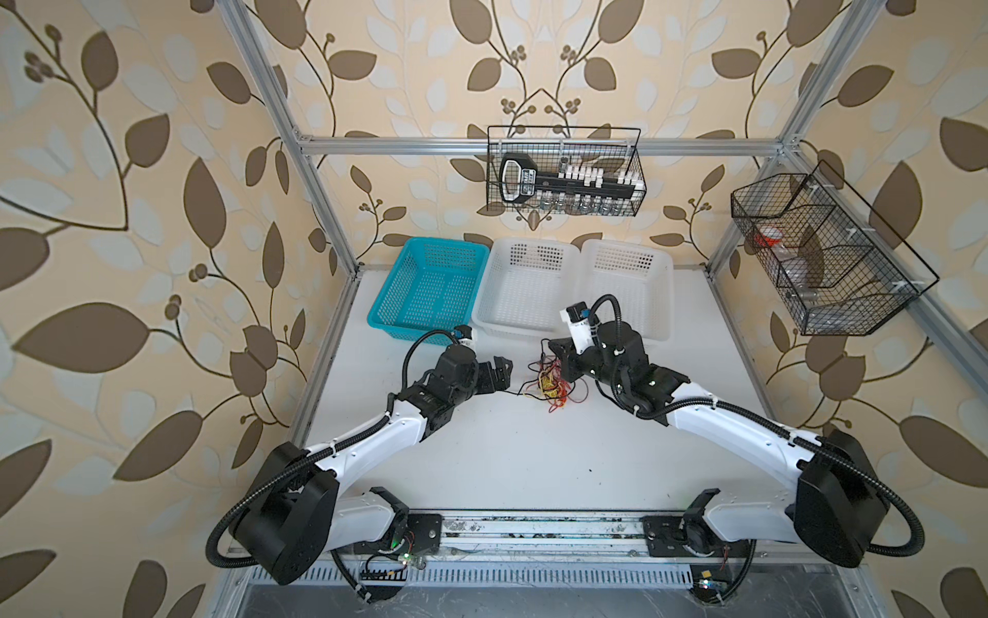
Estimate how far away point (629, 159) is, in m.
0.94
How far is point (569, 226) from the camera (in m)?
1.13
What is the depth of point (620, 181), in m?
0.83
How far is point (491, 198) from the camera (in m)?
0.92
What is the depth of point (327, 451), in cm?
45.8
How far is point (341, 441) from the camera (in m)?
0.48
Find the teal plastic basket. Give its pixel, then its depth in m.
(434, 287), 1.176 m
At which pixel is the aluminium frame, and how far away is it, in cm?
(320, 189), 102.8 cm
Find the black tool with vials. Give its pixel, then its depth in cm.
(579, 188), 83.8 cm
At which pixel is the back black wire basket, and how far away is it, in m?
(531, 169), 0.831 m
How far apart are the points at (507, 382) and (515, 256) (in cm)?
52.3
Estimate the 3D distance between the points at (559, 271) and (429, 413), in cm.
69.8
